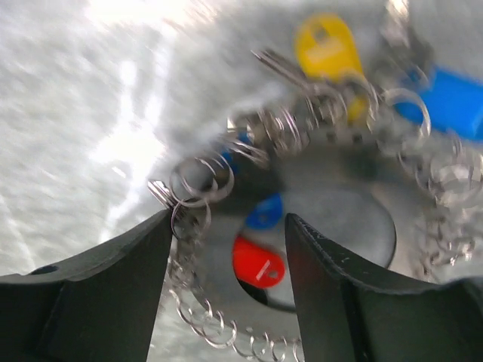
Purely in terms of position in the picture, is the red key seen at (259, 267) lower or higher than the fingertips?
In the picture, the red key seen at (259, 267) appears lower than the fingertips.
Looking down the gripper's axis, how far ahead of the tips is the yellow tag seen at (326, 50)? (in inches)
Roughly 1.3 inches ahead of the tips.
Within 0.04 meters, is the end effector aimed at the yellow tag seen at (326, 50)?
no
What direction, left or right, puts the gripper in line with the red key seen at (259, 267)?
I'm going with right.
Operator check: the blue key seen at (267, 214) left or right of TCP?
My answer: right.
